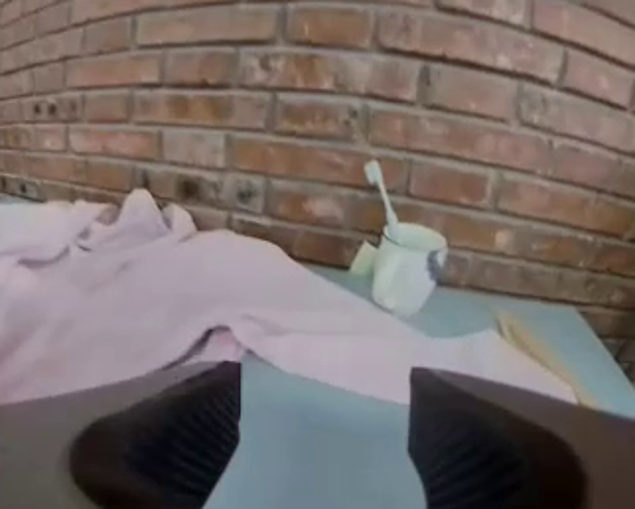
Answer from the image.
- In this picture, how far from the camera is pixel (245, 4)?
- Depth: 302 mm.
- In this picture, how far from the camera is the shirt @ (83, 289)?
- Depth: 276 mm.
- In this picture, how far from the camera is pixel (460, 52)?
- Depth: 283 mm.
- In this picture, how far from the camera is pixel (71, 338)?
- Depth: 219 mm.
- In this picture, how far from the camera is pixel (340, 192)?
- Depth: 385 mm.
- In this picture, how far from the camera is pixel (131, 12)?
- Depth: 325 mm.
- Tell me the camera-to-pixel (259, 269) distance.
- It's 396 mm away.
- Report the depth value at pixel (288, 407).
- Pixel (288, 407) sits about 230 mm away.
